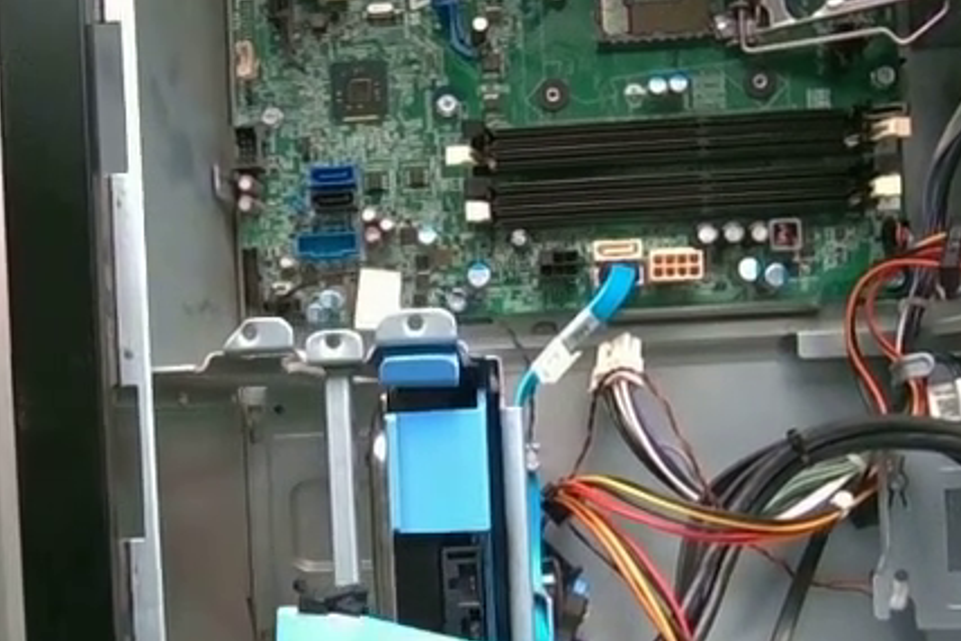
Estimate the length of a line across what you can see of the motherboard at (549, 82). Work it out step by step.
Physical size: about 25.0 cm
Endpoints: (235, 87), (899, 77)
Size in pixels = sqrt((899 - 235)^2 + (87 - 77)^2) = 664 px
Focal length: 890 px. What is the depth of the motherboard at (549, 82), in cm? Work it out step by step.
Distance from the camera = focal length * physical size / size in pixels = 890 * 25.0 / 664 = 33.5 cm
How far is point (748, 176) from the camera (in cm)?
32.6
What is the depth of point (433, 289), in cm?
33.9
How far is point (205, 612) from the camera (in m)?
0.288
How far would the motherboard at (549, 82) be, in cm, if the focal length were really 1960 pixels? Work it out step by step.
Distance from the camera = focal length * physical size / size in pixels = 1960 * 25.0 / 664 = 73.8 cm
